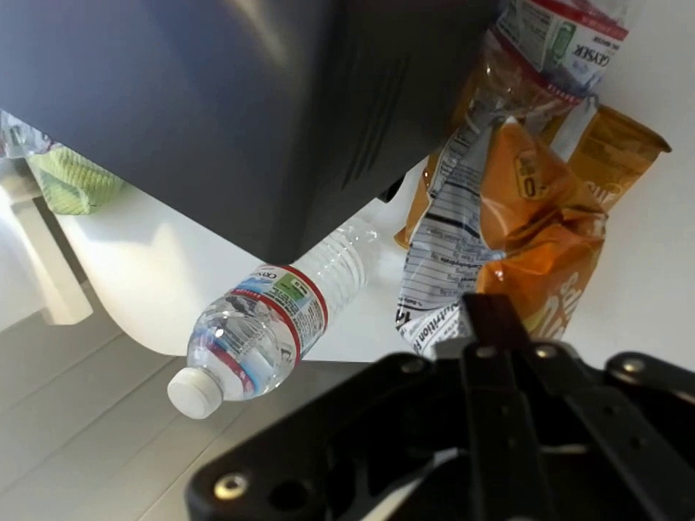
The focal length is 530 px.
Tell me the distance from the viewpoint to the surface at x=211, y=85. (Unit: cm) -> 17.5 centimetres
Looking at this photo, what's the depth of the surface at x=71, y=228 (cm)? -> 62.3 centimetres
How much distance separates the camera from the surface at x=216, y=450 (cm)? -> 93.4 centimetres
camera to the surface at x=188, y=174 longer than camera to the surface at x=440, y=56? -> nope
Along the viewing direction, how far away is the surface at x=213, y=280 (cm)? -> 54.6 centimetres
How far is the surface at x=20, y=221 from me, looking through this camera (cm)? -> 57.2 centimetres
